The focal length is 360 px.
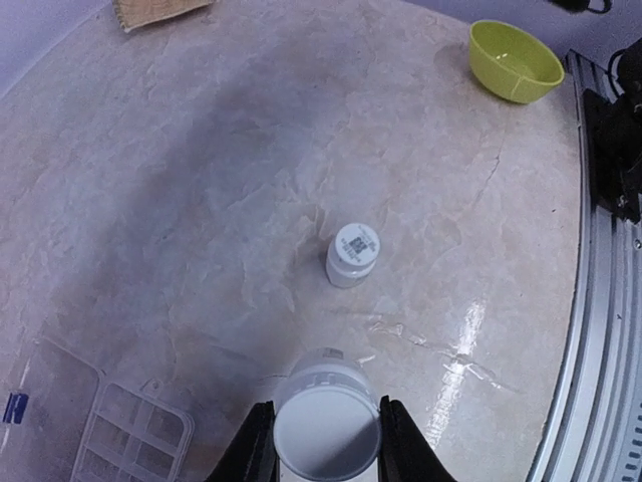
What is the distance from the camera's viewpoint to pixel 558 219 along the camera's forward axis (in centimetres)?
26.8

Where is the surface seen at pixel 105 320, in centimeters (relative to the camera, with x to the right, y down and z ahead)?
(-15.4, 5.6, 21.7)

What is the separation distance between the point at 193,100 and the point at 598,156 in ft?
1.384

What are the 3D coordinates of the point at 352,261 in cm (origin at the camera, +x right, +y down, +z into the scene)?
(1.6, 1.1, 19.2)

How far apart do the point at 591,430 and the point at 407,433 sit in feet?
0.794

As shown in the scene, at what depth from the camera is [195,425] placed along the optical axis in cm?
19.3

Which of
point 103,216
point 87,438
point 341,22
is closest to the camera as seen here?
point 87,438

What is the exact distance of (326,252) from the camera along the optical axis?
0.808ft

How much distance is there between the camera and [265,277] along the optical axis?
0.237m

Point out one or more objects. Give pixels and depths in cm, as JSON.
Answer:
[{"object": "compartment box", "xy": [129, 427], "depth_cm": 18.8}, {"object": "white bottle", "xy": [326, 433], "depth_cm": 8.0}]

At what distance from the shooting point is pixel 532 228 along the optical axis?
26.2 centimetres

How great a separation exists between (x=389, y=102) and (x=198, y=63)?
0.677ft

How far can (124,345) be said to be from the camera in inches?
8.29

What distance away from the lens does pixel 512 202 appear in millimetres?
272

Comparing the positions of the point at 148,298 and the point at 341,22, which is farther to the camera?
the point at 341,22

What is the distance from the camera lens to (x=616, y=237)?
0.859ft

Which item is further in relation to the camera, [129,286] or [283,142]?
[283,142]

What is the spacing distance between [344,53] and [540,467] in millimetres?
417
